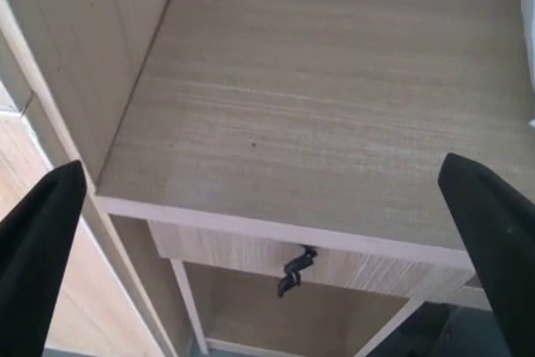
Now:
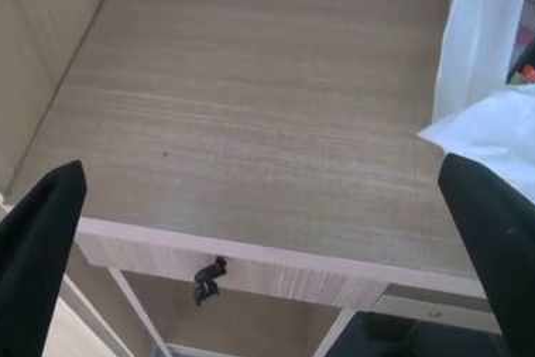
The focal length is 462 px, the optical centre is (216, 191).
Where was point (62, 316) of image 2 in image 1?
[120, 311]
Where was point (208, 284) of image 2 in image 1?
[296, 274]
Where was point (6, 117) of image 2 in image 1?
[100, 108]
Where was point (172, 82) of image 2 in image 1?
[252, 74]
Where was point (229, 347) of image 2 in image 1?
[268, 342]
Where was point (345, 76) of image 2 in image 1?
[424, 69]
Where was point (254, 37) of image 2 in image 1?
[329, 29]
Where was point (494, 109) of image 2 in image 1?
out of view
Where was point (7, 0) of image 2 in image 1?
out of view
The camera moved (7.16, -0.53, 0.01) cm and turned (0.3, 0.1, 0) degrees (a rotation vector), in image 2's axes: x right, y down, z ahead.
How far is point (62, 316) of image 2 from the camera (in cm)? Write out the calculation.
Match in image 1: (120, 311)
Lens distortion: small
With the camera's turn undone = (120, 311) rotated by (-0.3, -0.1, 0) degrees = (119, 314)
Parallax in x = 119 - 62 = 57 px
Pixels from centre = 119 - 216 = -97 px
Depth = (focal length × move right - pixels from centre × move ahead) / parallax = (462 × 7.16 - (-97) × 0.01) / 57 = (3307.92 - (-0.97)) / 57 = 3308.89 / 57 = 58.1 cm
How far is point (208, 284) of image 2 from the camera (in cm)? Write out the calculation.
Match in image 1: (296, 274)
Lens distortion: small
With the camera's turn undone = (296, 274) rotated by (-0.3, -0.1, 0) degrees = (295, 276)
Parallax in x = 295 - 208 = 87 px
Pixels from centre = 295 - 216 = 79 px
Depth = (focal length × move right - pixels from centre × move ahead) / parallax = (462 × 7.16 - 79 × 0.01) / 87 = (3307.92 - 0.79) / 87 = 3307.13 / 87 = 38.0 cm
